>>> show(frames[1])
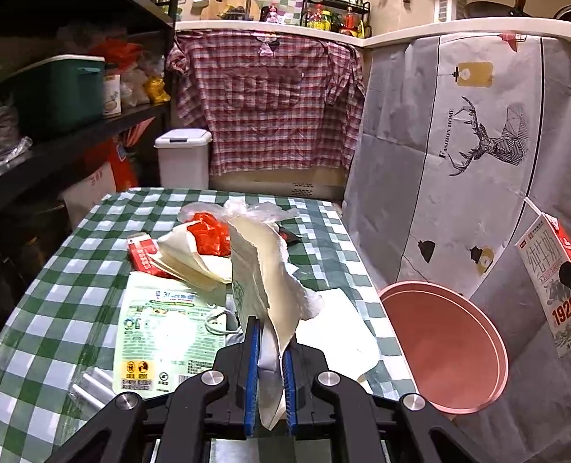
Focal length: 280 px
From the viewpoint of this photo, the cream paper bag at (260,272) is 4.7 inches away.
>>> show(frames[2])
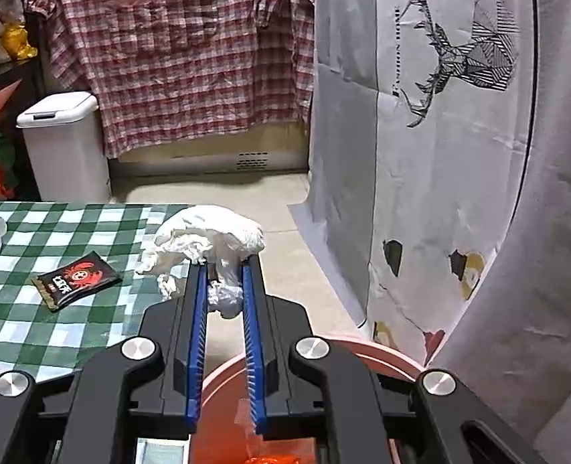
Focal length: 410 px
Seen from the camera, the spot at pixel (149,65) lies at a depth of 41.5 inches.
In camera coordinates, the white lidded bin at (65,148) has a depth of 36.5 inches.
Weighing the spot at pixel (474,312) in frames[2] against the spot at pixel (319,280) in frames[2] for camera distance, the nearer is the spot at pixel (474,312) in frames[2].
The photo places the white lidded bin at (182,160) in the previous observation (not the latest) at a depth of 36.7 inches.
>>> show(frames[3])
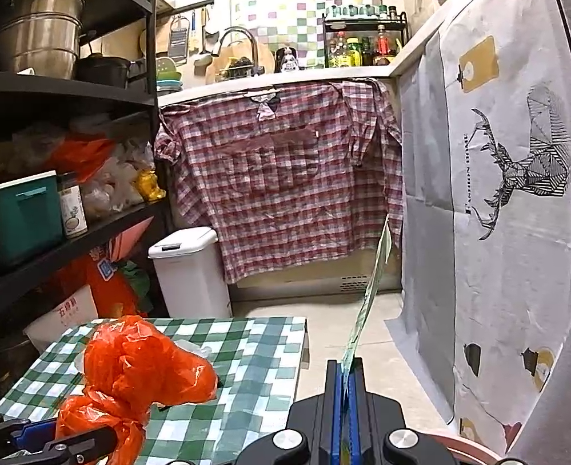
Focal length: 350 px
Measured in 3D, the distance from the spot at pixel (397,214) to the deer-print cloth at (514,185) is 30.1 inches.
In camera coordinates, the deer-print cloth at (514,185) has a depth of 13.7 inches.
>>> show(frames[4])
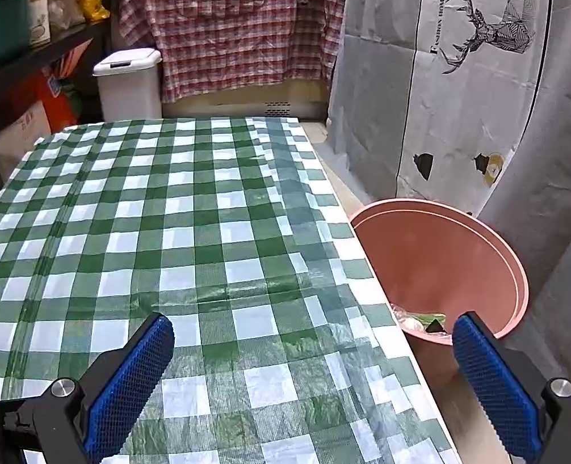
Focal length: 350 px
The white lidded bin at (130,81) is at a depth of 34.8 inches.
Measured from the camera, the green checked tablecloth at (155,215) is 14.7 inches away.
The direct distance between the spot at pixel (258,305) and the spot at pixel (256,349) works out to 1.7 inches.
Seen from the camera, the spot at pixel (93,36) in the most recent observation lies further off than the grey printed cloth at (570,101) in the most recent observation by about 20.6 inches.
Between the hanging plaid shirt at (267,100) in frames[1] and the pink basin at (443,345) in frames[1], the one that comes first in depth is the pink basin.
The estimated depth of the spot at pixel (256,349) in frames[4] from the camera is 10.1 inches.
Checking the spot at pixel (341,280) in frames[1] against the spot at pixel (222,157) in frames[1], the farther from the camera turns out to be the spot at pixel (222,157) in frames[1].
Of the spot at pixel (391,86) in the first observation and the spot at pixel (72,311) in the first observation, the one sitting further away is the spot at pixel (391,86) in the first observation.
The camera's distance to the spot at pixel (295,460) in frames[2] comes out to 17.0 inches.
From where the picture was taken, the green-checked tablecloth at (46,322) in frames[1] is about 8.6 inches away.
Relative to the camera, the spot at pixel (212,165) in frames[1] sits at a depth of 43.7 inches.
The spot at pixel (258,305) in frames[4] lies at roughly 11.3 inches from the camera.
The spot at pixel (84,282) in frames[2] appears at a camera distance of 16.2 inches.
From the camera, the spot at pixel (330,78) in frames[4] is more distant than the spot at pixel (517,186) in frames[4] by 30.7 inches.
